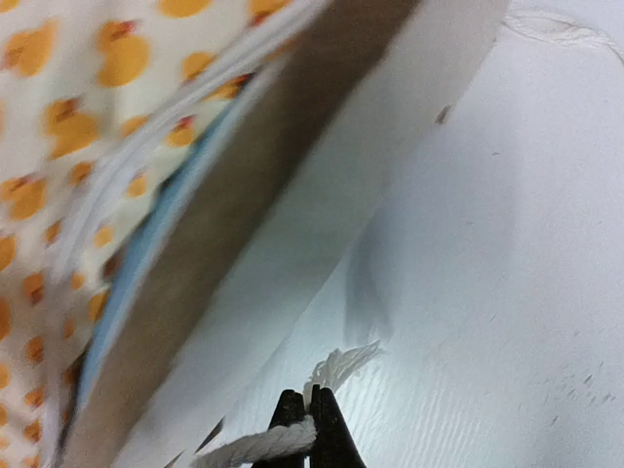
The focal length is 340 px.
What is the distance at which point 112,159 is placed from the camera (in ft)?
0.258

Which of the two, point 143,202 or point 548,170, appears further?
point 548,170

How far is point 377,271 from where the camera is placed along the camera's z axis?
0.183 m

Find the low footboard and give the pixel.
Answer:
(234, 195)

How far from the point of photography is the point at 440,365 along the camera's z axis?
0.562 feet

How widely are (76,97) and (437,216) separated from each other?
0.173 metres

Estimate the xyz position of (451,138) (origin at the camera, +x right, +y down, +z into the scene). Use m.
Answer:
(0.085, -0.056, 0.176)

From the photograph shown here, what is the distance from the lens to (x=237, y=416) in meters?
0.198

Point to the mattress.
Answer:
(146, 258)

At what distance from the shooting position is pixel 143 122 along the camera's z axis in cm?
7.6

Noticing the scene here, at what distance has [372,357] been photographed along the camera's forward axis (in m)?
0.181

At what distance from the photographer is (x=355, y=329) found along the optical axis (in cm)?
18.4

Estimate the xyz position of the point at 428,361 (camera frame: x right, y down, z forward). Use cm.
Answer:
(7.0, 7.2, 17.3)

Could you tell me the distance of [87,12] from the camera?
0.167ft

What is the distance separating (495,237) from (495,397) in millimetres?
96

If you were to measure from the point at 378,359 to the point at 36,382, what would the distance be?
0.553 feet

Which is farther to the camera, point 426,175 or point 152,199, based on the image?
point 426,175

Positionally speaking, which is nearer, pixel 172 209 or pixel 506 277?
pixel 172 209

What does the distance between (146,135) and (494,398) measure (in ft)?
0.705
